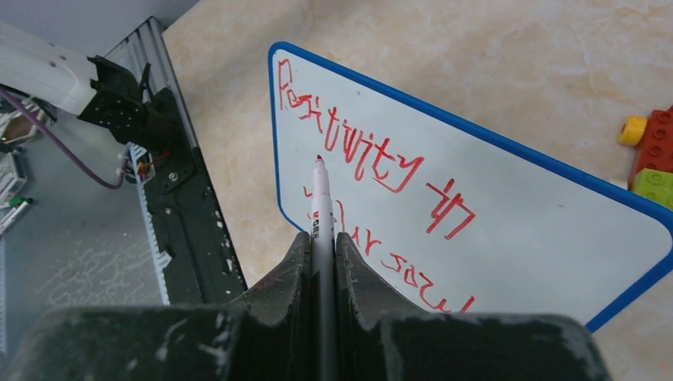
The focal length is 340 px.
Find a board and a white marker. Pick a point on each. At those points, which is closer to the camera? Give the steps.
Board: at (491, 230), depth ≈ 22.2 cm
White marker: at (321, 204), depth ≈ 15.2 cm
Depths: 15.2 < 22.2
Closer to the camera: white marker
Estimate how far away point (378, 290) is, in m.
0.084
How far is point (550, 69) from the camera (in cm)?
37.2
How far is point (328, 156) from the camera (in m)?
0.304
